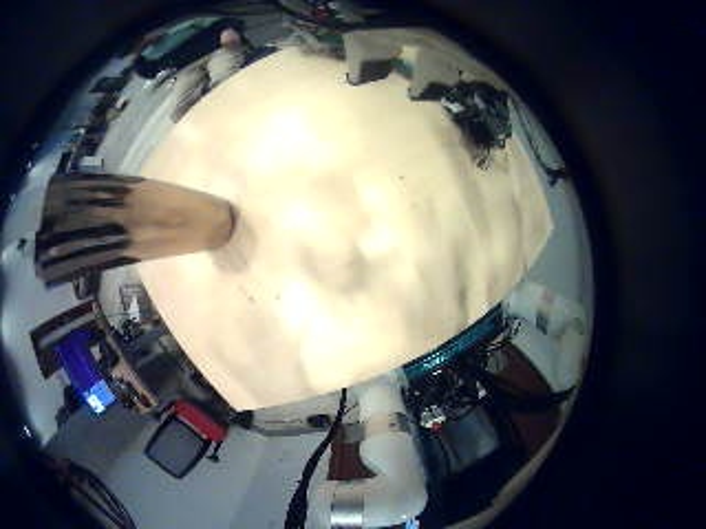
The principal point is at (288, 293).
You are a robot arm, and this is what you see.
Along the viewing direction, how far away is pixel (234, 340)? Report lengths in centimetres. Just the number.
34.2

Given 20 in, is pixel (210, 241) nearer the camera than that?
Yes.

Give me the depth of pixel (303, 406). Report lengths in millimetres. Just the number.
1274

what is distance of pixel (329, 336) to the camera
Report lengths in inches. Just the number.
11.4

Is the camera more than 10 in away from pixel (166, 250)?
No.

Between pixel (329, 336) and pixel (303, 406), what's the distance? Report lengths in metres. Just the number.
1.350

